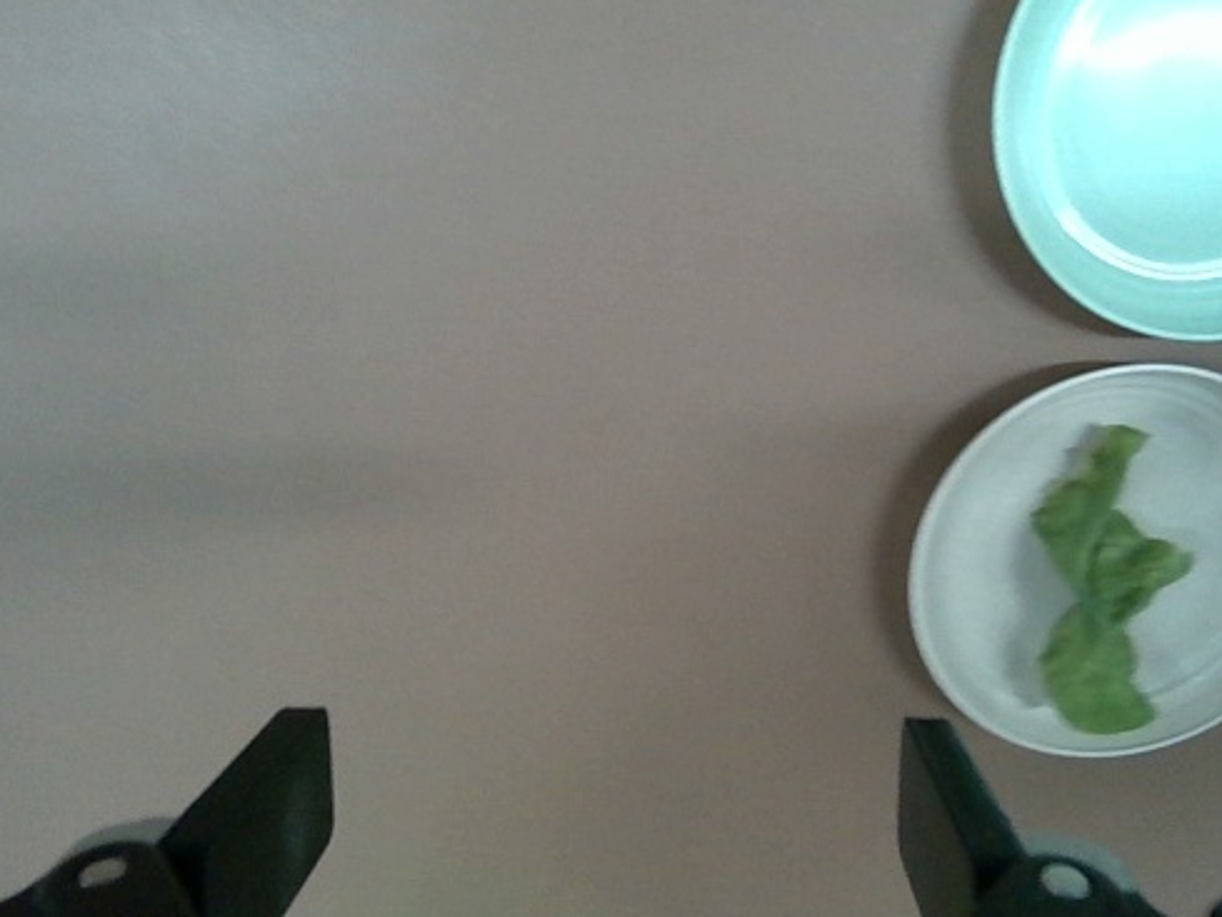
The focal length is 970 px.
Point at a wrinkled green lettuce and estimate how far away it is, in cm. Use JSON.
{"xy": [1115, 568], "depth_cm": 43.9}
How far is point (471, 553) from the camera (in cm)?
46.2
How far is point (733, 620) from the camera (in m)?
0.475
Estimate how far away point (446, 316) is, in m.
0.430
